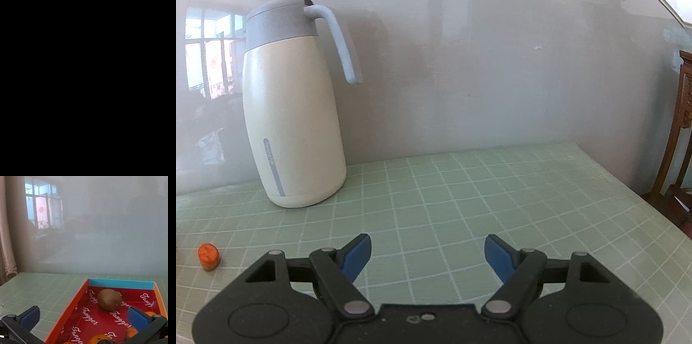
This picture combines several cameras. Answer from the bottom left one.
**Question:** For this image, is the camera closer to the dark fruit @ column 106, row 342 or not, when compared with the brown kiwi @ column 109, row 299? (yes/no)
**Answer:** yes

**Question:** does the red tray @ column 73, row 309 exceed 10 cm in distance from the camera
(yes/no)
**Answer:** yes

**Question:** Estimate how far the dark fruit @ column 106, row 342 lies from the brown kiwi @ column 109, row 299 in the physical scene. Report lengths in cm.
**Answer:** 13.6 cm

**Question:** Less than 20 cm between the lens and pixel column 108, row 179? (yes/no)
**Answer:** no

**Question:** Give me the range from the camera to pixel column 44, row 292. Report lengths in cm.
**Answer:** 40.2 cm

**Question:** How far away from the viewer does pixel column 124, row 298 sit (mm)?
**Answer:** 324 mm

